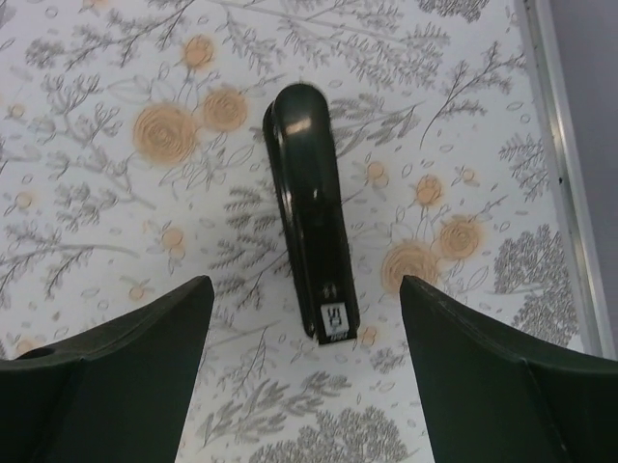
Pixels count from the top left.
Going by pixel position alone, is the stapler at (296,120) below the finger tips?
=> No.
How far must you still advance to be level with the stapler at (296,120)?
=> That'd be 8.5 cm.
